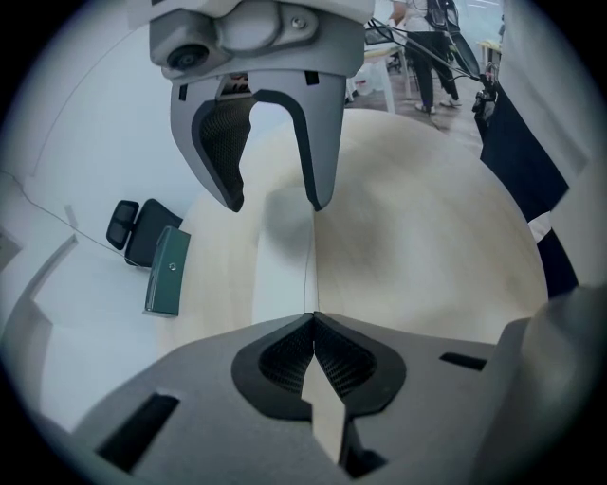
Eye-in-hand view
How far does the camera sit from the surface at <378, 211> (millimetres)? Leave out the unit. 127
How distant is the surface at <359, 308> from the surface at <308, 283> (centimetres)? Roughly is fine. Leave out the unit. 5
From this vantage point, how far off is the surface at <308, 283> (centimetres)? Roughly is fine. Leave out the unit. 13
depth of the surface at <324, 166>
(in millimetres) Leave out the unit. 90
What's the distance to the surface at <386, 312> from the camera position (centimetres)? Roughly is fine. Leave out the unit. 9
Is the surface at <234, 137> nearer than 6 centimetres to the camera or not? no
